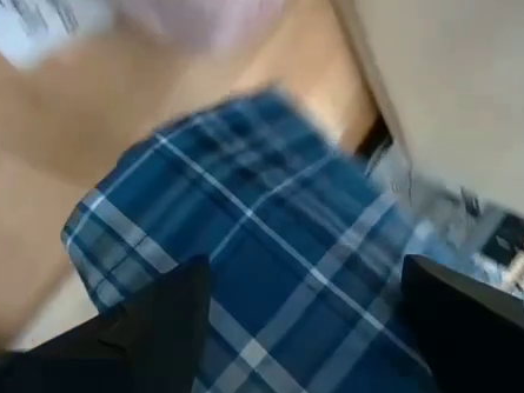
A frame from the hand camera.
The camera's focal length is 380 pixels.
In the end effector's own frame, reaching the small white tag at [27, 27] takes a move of 10.6 centimetres to the left, 7.2 centimetres up and 6.9 centimetres forward.
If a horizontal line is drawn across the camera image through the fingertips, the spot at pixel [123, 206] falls above it.
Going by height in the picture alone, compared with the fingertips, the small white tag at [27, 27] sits higher.
